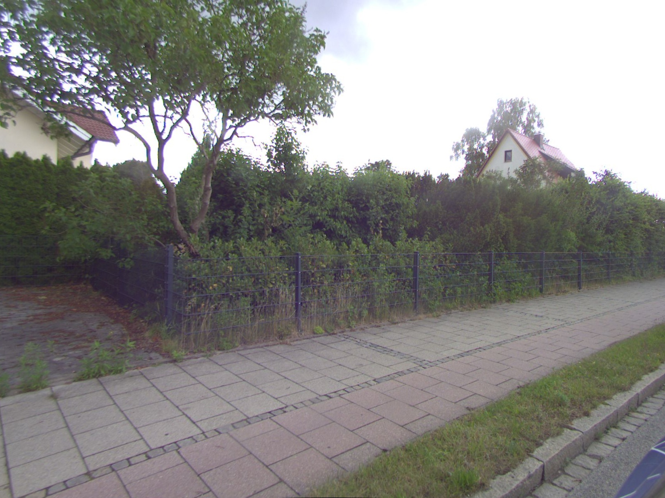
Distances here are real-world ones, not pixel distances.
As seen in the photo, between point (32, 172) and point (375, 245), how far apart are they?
7440 mm

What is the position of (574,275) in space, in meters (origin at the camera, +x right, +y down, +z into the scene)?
(7.56, 0.80, 12.88)

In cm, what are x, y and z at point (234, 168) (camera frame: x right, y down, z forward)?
(-180, -143, 758)

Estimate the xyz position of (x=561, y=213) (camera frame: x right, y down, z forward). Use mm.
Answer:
(7656, -1157, 13750)

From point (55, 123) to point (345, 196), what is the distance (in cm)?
516

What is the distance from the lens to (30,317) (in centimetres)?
599

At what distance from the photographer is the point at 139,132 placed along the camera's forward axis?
4.83m

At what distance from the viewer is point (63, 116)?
4.47 m

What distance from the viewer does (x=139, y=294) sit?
19.8ft

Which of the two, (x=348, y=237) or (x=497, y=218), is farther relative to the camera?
(x=497, y=218)

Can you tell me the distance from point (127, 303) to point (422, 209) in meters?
6.50

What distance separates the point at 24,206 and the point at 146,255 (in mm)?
4868

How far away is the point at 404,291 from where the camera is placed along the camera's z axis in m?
7.14

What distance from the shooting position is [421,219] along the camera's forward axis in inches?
399

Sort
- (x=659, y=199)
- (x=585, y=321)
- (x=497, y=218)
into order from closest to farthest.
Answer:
(x=585, y=321) → (x=497, y=218) → (x=659, y=199)

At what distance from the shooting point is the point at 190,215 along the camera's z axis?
6.30 m

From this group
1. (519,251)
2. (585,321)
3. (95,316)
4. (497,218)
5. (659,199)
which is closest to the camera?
(95,316)

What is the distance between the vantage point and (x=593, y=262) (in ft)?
44.1

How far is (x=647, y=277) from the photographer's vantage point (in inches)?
616

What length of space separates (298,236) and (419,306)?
8.04ft

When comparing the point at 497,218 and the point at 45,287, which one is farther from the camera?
the point at 497,218

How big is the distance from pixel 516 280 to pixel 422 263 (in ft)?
8.70

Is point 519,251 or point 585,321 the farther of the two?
point 519,251
